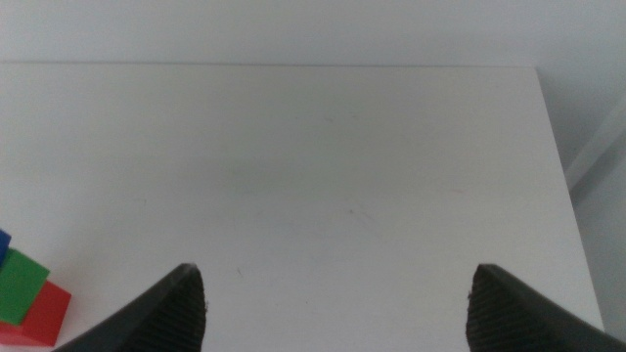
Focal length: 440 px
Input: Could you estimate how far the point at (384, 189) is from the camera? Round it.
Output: Maybe 19 inches.
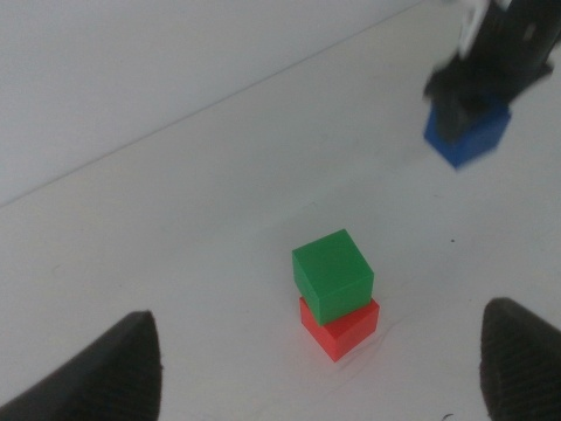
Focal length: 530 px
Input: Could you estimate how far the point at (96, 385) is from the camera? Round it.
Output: Maybe 3 inches.
